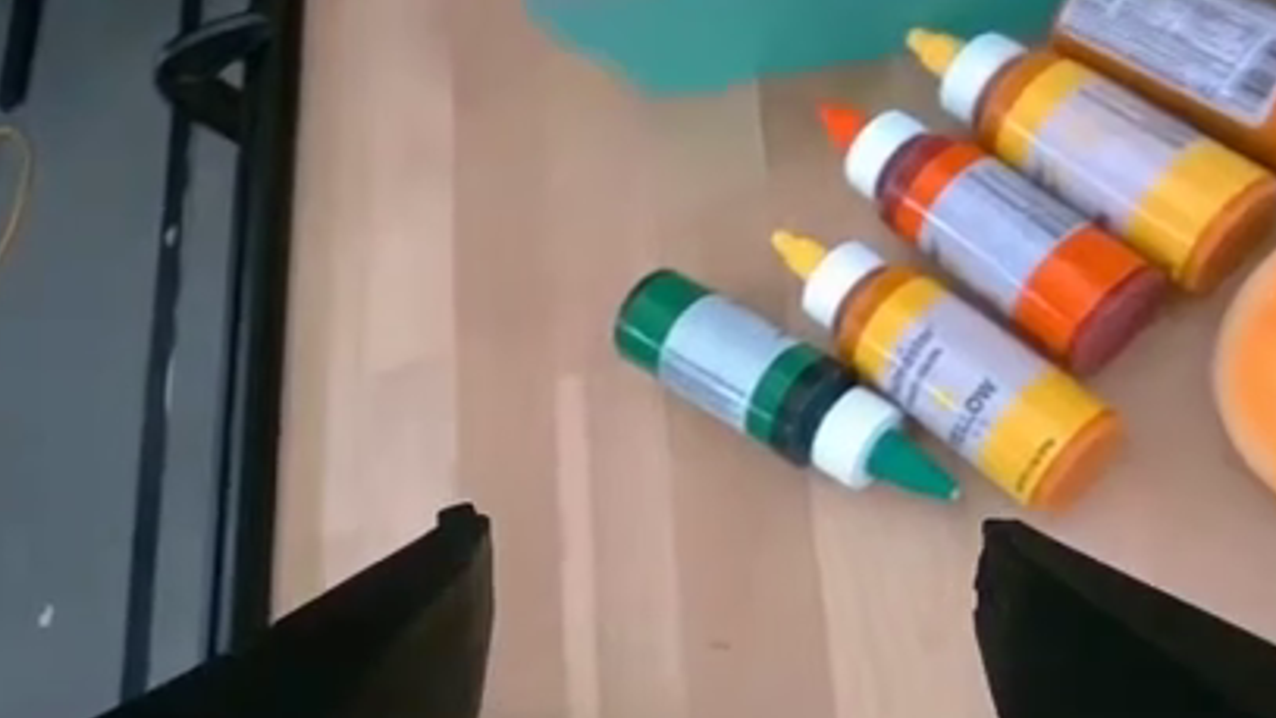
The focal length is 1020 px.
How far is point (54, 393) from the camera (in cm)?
211.3
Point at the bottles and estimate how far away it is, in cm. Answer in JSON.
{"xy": [1001, 249], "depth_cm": 28.2}
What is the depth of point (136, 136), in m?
2.231
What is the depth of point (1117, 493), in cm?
28.3
